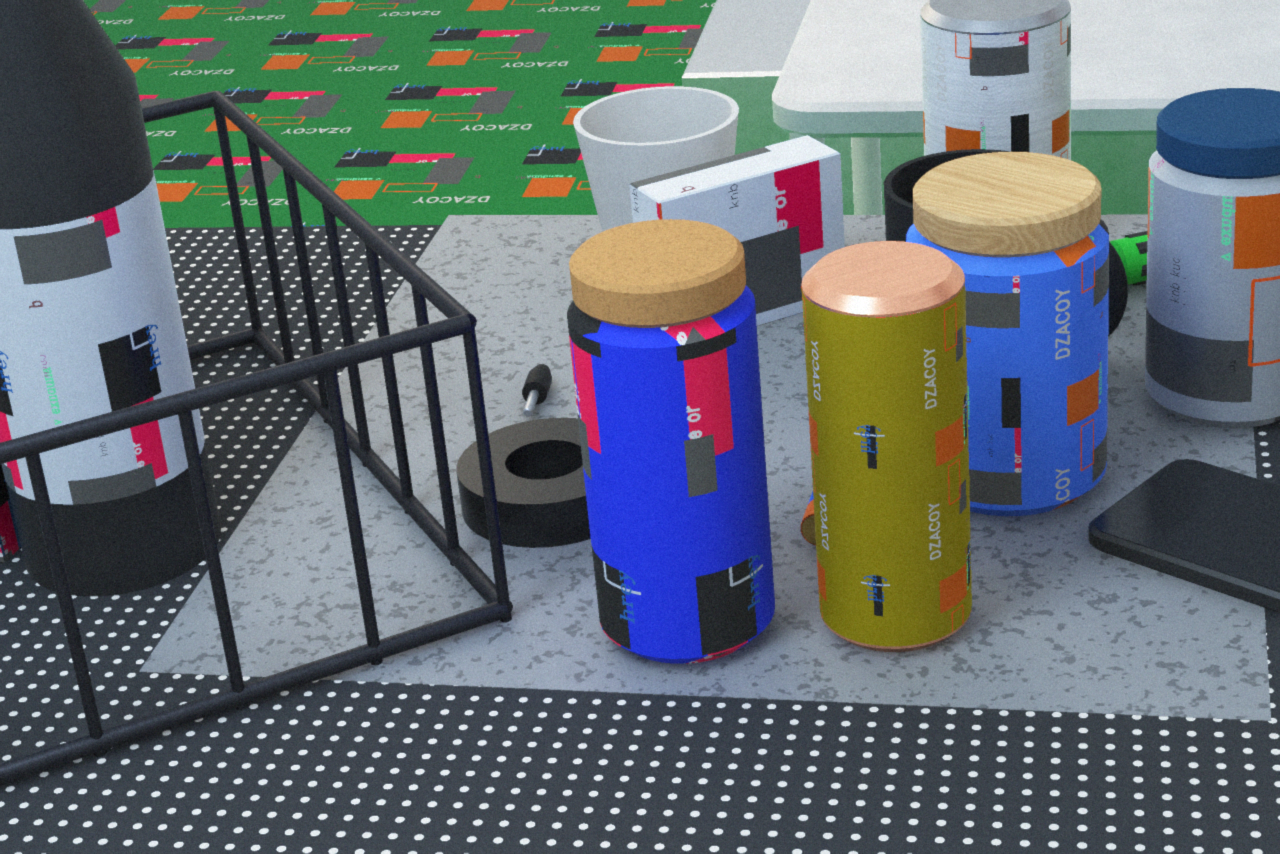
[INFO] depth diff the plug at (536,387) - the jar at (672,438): 0.229 m.
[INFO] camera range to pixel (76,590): 0.890 m.
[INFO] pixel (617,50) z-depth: 3.473 m.
